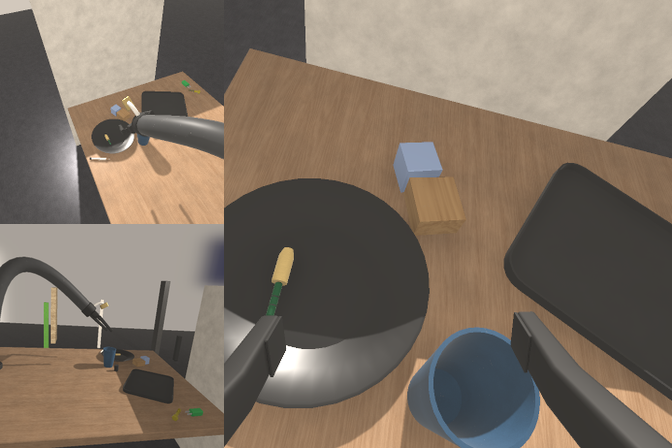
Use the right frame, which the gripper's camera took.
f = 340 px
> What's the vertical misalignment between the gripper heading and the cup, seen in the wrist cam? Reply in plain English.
In the wrist view, the vertical jog that puts the tool tip in line with the cup is 0.13 m down.
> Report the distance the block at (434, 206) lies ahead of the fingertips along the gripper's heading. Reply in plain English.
For the fingertips to be even with the block at (434, 206), the arm must advance 0.23 m.
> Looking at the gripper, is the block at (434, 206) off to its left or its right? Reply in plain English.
Compared with the jaws, the block at (434, 206) is off to the right.
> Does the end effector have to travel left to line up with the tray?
no
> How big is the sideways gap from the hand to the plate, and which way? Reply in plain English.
The TCP must translate sideways to align with the plate, by 0.06 m left.
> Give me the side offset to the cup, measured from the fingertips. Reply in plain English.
Compared with the fingertips, the cup sits off to the side by 0.06 m right.
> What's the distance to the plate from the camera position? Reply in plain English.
The plate is at a depth of 0.30 m.
